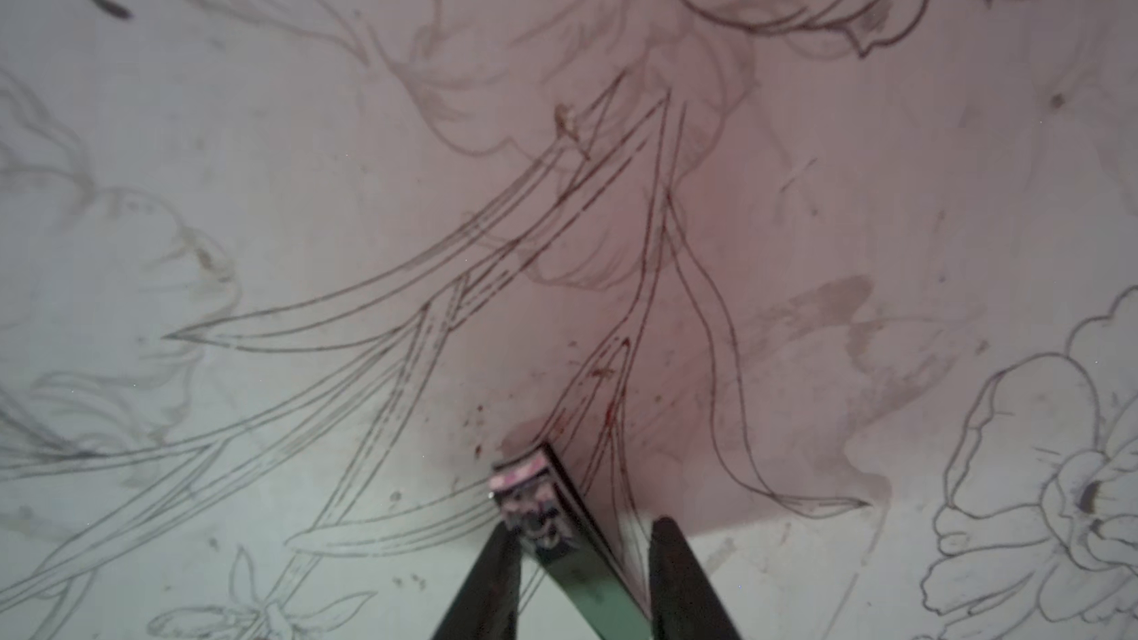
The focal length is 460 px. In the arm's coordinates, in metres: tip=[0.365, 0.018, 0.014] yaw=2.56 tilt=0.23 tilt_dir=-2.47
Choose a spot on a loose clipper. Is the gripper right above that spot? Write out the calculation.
Loose clipper: pixel (578, 570)
Where the gripper would land: (588, 549)
Gap right in the picture: about -0.002 m
Gap up in the picture: about 0.000 m
Picture right, in the arm's axes = (cos(yaw), sin(yaw)) = (cos(2.56), sin(2.56)) = (-0.836, 0.549)
Picture up, in the arm's axes = (-sin(yaw), cos(yaw)) = (-0.549, -0.836)
Move = gap right * picture right + gap up * picture up = -0.002 * (-0.836, 0.549) + 0.000 * (-0.549, -0.836) = (0.002, -0.001) m
New position = tip + move = (0.365, 0.018) + (0.002, -0.001) = (0.367, 0.017) m
Length of the move = sqrt(0.002^2 + (-0.001)^2) = 0.002 m
Lined up (within 0.02 m)? 0.002 < 0.02, so yes
